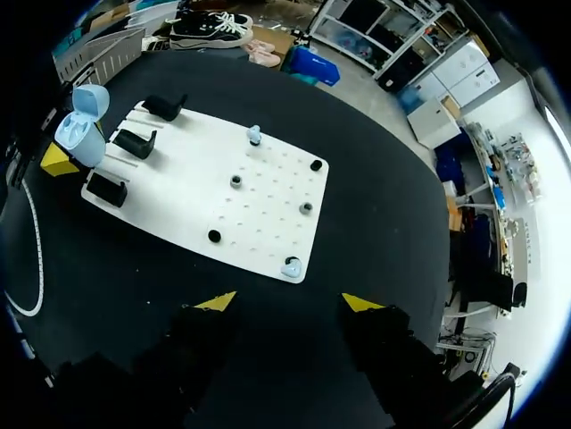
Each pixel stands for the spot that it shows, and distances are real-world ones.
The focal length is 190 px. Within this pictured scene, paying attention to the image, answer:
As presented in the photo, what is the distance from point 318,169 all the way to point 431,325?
38.7cm

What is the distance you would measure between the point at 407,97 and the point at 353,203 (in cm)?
298.7

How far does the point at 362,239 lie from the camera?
240 mm

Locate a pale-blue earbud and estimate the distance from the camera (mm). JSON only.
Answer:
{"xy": [291, 266], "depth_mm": 159}

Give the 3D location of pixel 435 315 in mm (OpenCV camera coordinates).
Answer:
(315, 197, 278)

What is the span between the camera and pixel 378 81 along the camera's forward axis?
200.8cm

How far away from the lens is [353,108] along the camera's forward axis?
0.312 m

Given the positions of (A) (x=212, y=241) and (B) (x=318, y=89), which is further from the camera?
(B) (x=318, y=89)

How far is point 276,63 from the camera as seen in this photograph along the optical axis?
575 mm

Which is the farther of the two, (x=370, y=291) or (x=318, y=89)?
(x=318, y=89)

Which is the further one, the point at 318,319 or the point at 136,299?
the point at 318,319

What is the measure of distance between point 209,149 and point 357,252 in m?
0.221

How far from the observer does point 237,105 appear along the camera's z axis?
223 mm

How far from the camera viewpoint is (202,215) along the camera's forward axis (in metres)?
0.173

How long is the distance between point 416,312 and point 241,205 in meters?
0.336

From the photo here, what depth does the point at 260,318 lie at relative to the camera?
17.6 centimetres

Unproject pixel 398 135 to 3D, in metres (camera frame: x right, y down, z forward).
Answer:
(1.248, -1.020, 1.723)

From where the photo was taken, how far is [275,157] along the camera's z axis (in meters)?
0.213

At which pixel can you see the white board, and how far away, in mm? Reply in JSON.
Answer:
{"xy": [178, 191], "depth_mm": 169}
